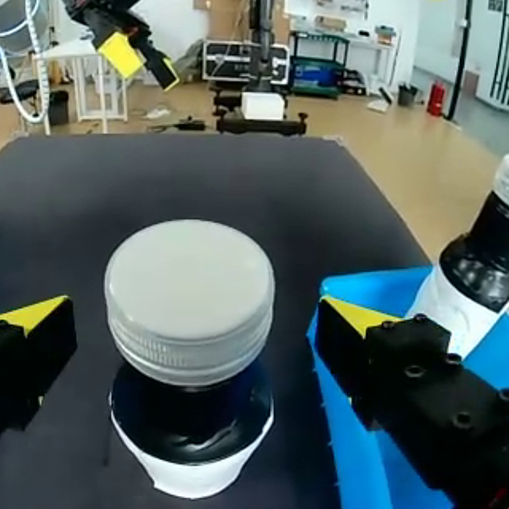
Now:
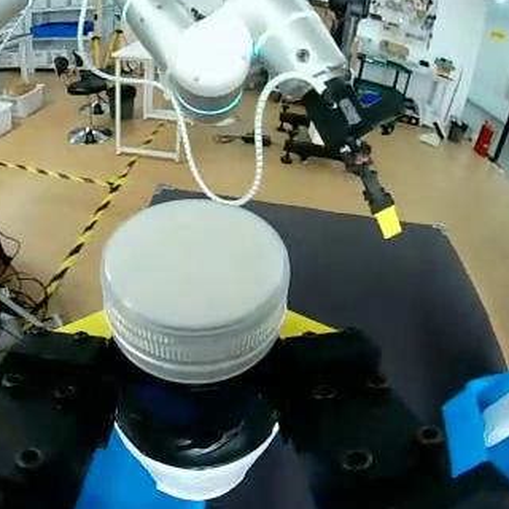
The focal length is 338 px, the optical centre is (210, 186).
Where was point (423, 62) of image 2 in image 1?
[363, 32]
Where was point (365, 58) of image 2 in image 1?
[298, 34]
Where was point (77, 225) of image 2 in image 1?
hidden
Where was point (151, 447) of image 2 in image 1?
on the gripper
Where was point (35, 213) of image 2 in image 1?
out of view
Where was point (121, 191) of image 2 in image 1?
hidden
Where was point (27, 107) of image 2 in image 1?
out of view
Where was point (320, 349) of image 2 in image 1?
on the gripper
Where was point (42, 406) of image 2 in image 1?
on the gripper
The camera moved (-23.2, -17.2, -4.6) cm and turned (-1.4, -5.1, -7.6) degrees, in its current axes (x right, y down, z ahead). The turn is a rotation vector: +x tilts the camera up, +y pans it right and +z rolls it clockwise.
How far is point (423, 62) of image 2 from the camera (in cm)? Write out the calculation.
Same point in image 1: (363, 32)
Lens distortion: too large to triangulate
Depth by eye: about 369.8 cm
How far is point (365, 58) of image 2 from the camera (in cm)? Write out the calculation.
Same point in image 1: (298, 34)
Lens distortion: too large to triangulate
Depth by eye: about 341.5 cm
